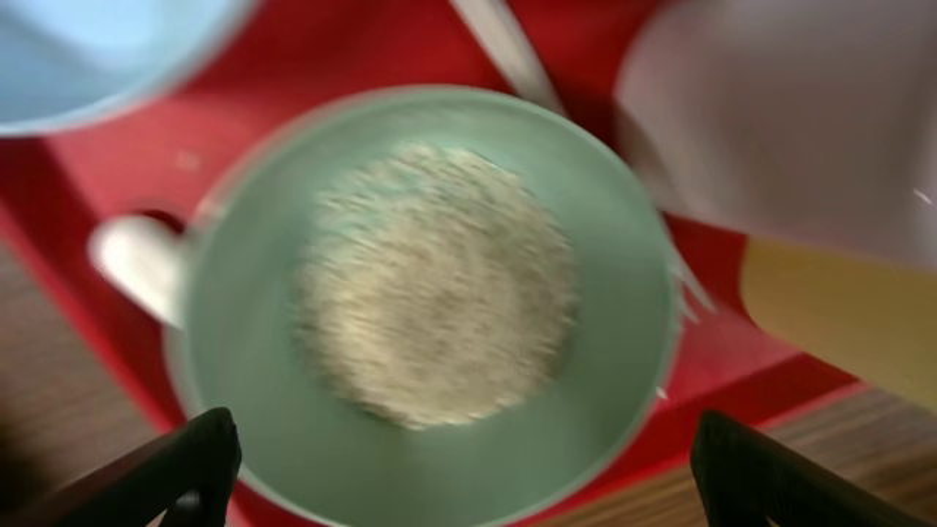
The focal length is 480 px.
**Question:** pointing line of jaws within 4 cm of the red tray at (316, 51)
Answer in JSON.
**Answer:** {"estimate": false}

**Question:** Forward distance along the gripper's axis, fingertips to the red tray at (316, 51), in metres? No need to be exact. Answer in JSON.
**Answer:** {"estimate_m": 0.07}

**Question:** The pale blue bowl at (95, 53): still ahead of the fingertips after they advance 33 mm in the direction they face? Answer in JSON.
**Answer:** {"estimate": true}

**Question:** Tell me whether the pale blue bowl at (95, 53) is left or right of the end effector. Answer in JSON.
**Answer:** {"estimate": "left"}

